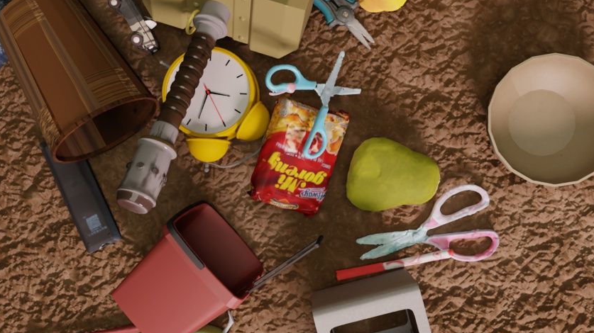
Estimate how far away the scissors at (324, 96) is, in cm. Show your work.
Opposite edges: (276, 65), (319, 157)
Physical size across the line of sight ≈ 11.4 cm
Size in pixels = √((319 - 276)² + (157 - 65)²) = 102 px
Focal length ≈ 650 px
Distance from the camera = focal length × physical size / size in pixels = 650 × 11.4 / 102 = 72.6 cm
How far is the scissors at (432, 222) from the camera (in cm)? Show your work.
Opposite edges: (359, 258), (485, 191)
Physical size across the line of sight ≈ 17.1 cm
Size in pixels = √((485 - 359)² + (258 - 191)²) = 143 px
Distance from the camera = focal length × physical size / size in pixels = 650 × 17.1 / 143 = 77.7 cm
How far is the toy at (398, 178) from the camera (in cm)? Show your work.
Opposite edges: (347, 175), (440, 175)
Physical size across the line of sight ≈ 11.0 cm
Size in pixels = 440 - 347 = 93 px
Distance from the camera = focal length × physical size / size in pixels = 650 × 11.0 / 93 = 76.9 cm
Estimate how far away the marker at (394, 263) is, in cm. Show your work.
Opposite edges: (336, 276), (454, 253)
Physical size across the line of sight ≈ 14.4 cm
Size in pixels = √((454 - 336)² + (276 - 253)²) = 120 px
Distance from the camera = focal length × physical size / size in pixels = 650 × 14.4 / 120 = 78.0 cm
